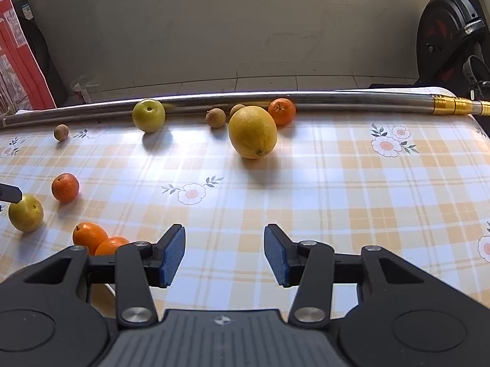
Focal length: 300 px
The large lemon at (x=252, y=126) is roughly 5.3 cm across.
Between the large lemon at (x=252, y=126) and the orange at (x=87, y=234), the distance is 20.1 cm.
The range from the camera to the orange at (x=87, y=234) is 25.4 cm.
